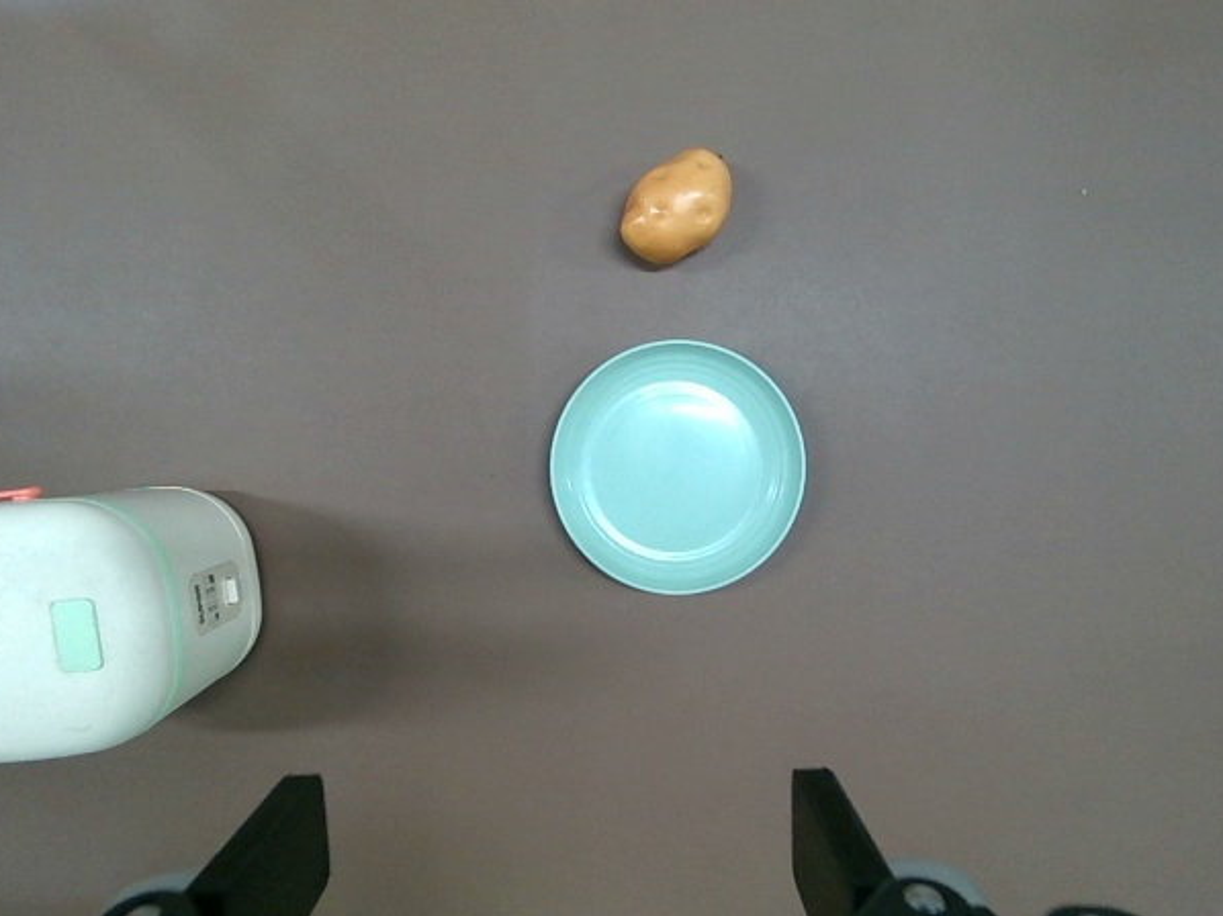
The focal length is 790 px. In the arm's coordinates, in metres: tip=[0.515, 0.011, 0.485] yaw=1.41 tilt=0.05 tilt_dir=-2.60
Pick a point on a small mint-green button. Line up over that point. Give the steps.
Small mint-green button: at (78, 643)
Where the gripper would land: (625, 503)
Gap right in the image ≈ -0.325 m
Gap up in the image ≈ -0.060 m
Image right, in the arm's axes = (cos(yaw), sin(yaw)) = (cos(1.41), sin(1.41)) = (0.160, 0.987)
Image up, in the arm's axes = (-sin(yaw), cos(yaw)) = (-0.987, 0.160)
Move = gap right × image right + gap up × image up = -0.325 × (0.160, 0.987) + (-0.060) × (-0.987, 0.160) = (0.007, -0.330) m
New position = tip + move = (0.515, 0.011) + (0.007, -0.330) = (0.522, -0.319) m
Length of the move = √(0.007² + (-0.330)²) = 0.330 m
Already lined up (within 0.02 m)? 0.330 ≥ 0.02, so no
